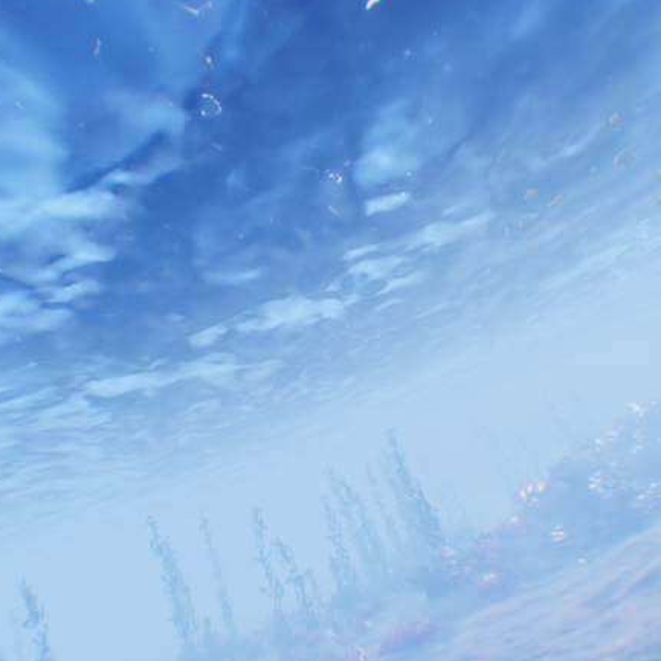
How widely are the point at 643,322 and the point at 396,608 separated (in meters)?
63.7

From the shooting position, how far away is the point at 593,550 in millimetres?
21840

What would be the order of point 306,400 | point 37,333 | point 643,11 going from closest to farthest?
point 643,11, point 37,333, point 306,400

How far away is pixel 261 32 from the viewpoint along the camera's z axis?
772 cm

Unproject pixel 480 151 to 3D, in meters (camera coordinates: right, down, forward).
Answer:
(4.02, -4.87, 13.63)

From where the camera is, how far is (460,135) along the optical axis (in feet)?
41.1

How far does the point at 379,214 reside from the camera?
14.5 m

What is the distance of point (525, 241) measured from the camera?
21.8 metres

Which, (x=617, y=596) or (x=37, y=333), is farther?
(x=617, y=596)

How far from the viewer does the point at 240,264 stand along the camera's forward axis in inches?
550

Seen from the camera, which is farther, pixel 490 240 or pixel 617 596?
pixel 490 240

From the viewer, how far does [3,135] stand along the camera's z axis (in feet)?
24.3

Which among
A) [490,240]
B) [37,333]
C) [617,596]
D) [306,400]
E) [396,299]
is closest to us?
[37,333]

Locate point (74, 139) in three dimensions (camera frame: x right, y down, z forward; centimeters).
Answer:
(-440, -326, 801)

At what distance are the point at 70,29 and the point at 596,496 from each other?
28.0 meters

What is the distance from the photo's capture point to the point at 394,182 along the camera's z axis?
13.3m

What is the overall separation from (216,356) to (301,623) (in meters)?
19.1

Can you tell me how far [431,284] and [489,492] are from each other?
51015mm

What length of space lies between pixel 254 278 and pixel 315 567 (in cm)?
5132

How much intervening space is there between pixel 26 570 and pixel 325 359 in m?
67.5

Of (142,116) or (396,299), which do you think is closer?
(142,116)

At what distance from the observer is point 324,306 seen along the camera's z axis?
19420 millimetres

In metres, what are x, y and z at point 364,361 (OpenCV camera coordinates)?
(1.94, 1.86, 30.19)
